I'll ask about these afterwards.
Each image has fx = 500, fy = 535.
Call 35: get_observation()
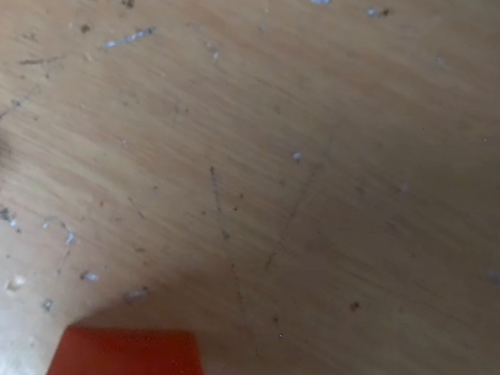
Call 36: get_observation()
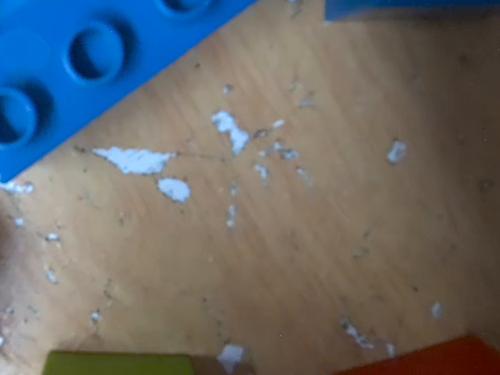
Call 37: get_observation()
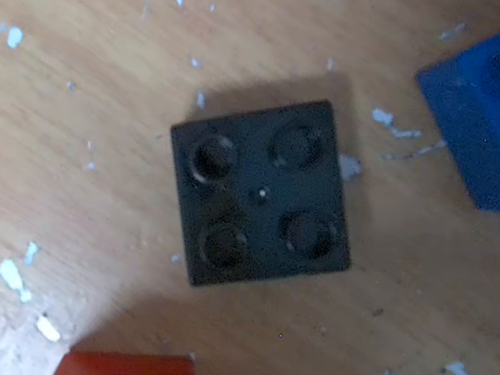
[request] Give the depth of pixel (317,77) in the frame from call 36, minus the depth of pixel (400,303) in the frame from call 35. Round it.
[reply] -1 inch
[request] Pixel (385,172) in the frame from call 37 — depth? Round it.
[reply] 5 inches
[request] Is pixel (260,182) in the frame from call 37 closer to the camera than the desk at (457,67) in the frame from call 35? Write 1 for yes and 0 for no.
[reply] 1
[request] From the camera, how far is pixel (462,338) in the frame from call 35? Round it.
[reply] 5 inches
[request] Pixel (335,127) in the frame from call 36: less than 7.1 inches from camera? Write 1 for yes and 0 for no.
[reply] 1
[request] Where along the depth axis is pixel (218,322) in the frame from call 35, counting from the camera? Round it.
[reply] 5 inches
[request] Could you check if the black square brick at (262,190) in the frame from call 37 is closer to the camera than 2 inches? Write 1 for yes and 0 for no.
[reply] 0
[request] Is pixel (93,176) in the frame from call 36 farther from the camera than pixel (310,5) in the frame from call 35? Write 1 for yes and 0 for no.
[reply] 0
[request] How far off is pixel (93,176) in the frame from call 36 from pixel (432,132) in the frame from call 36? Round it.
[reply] 3 inches
